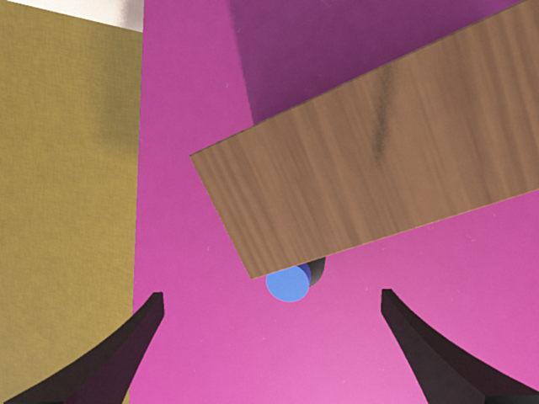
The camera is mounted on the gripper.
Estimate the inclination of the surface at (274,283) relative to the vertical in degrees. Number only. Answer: 90
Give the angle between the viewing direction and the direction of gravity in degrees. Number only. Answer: 22
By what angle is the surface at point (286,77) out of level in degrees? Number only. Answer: 0
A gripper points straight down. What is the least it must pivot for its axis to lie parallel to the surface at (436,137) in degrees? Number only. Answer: 90
